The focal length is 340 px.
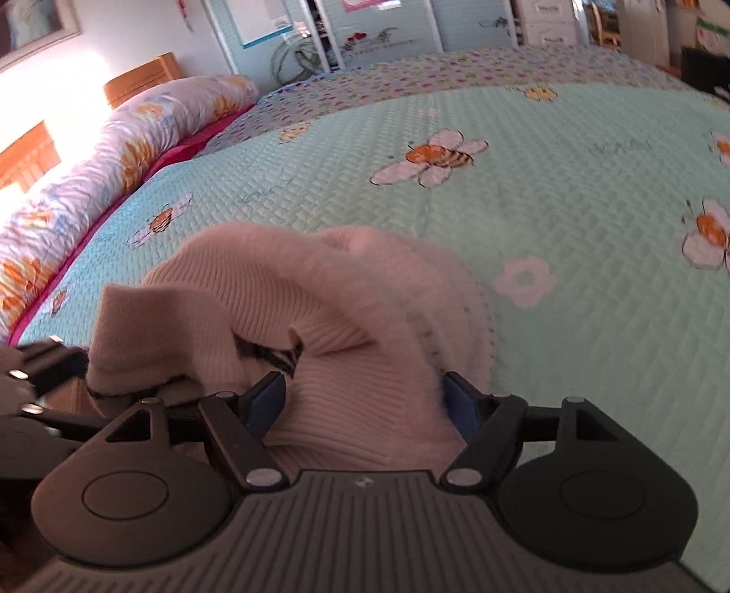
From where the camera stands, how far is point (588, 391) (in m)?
0.17

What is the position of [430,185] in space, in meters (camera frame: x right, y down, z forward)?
(0.074, -0.132, 0.379)

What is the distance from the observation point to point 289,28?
170.8 cm

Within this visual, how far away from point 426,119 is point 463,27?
178.7 cm

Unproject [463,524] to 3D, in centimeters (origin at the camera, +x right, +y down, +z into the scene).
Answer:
(1.6, 3.8, 4.7)

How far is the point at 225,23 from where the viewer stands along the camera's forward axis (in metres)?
1.66

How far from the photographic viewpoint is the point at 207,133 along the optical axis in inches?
43.14

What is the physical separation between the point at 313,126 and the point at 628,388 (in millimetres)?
781

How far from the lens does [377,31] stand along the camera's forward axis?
168.2 cm

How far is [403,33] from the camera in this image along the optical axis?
1669mm

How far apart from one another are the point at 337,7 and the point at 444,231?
2.20 meters

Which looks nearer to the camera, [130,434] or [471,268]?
[130,434]

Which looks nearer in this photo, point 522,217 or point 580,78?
point 522,217

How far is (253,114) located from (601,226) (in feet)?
4.35

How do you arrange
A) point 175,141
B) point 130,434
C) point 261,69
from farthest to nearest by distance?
point 261,69, point 175,141, point 130,434

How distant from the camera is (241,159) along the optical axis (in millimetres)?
706

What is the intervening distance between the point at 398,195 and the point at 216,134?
111.6 centimetres

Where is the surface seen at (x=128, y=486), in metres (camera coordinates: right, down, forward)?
(-0.047, 0.037, 0.047)

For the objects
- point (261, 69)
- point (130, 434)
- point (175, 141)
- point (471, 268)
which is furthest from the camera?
point (261, 69)

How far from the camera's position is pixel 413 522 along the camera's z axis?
48 mm

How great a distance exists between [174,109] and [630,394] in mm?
1302

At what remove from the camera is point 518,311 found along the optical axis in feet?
0.75

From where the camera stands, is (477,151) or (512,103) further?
(512,103)
